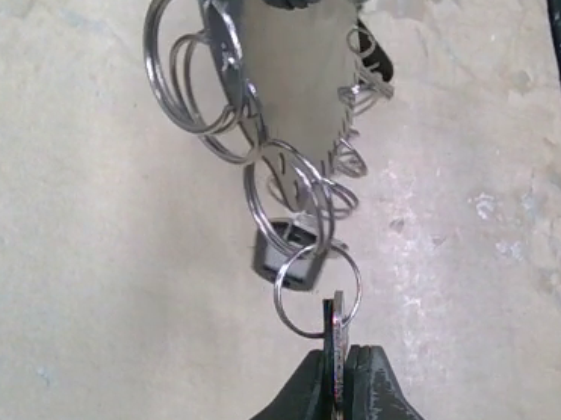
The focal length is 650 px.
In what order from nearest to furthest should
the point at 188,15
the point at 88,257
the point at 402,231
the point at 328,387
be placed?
the point at 328,387, the point at 88,257, the point at 402,231, the point at 188,15

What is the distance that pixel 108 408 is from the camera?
248mm

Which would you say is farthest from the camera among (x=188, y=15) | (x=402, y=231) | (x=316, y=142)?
(x=188, y=15)

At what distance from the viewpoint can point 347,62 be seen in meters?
0.19

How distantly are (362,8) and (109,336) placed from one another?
18.9cm

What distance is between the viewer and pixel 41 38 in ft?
0.98

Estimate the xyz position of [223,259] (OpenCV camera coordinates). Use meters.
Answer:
(-0.022, 0.020, 0.273)

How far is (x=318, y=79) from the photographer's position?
17.5 centimetres

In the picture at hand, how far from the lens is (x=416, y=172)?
0.30m

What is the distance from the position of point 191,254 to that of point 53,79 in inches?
3.72

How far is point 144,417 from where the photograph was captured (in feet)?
0.81

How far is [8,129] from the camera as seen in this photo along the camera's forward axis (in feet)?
0.92

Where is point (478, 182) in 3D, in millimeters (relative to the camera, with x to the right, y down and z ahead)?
(95, -14, 301)

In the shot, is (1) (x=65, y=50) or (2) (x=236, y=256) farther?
(1) (x=65, y=50)

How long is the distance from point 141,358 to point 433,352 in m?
0.12

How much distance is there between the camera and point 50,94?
0.949ft

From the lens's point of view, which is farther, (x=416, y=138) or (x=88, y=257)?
(x=416, y=138)

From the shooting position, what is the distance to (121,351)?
256mm

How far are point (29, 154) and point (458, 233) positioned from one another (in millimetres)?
184

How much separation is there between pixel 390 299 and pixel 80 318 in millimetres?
124

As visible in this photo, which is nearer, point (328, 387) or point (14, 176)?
point (328, 387)

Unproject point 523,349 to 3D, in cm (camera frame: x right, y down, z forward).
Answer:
(10.9, 6.2, 27.5)

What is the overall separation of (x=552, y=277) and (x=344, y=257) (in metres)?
0.10
